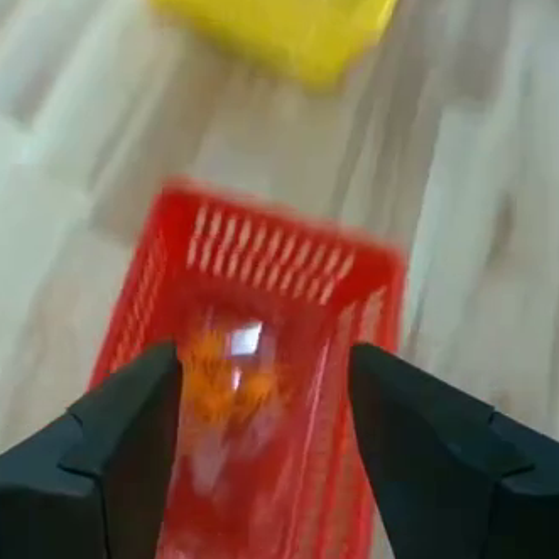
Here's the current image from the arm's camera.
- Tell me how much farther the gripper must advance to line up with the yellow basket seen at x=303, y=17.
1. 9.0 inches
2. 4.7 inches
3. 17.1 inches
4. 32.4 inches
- 1
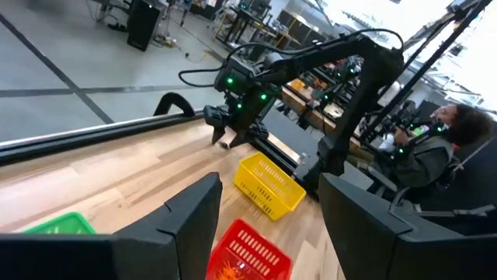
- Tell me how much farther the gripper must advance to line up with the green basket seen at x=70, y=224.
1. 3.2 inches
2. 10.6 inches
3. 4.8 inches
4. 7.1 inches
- 3
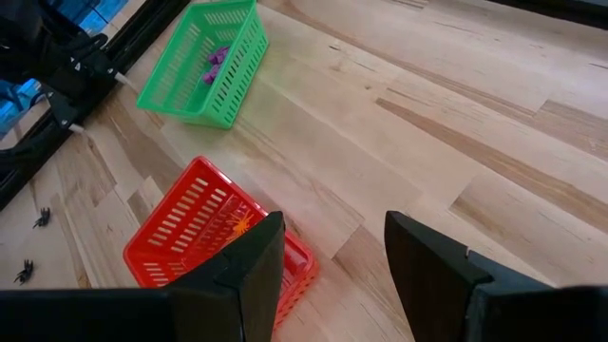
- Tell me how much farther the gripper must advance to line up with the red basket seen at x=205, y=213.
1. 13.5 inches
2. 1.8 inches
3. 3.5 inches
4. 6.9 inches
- 4
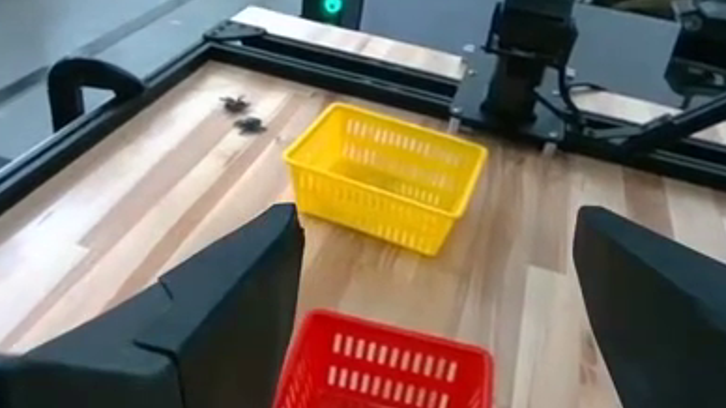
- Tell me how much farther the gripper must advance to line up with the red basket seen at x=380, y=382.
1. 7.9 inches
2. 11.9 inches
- 1
